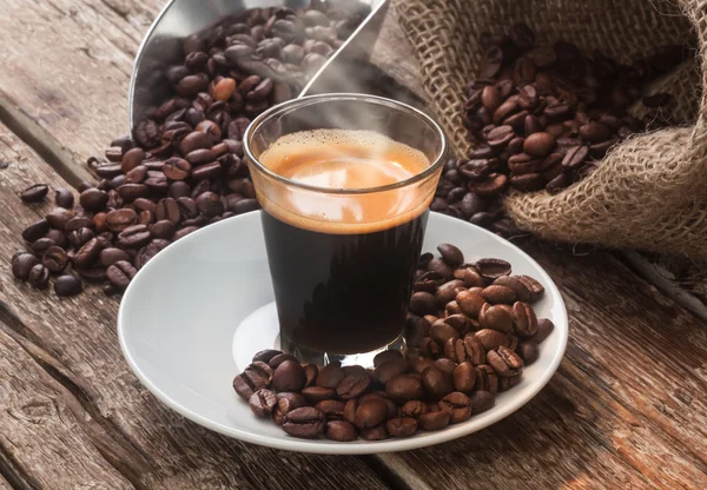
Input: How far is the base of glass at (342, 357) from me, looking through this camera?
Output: 43.5 centimeters
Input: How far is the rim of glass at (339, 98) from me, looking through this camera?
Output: 43.5 centimeters
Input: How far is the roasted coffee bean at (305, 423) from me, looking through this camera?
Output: 39.2 centimeters
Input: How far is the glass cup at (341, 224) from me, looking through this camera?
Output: 40.4 centimeters
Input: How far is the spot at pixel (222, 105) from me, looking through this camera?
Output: 54.0 centimeters
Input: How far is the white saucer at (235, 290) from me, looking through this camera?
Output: 45.5 centimeters
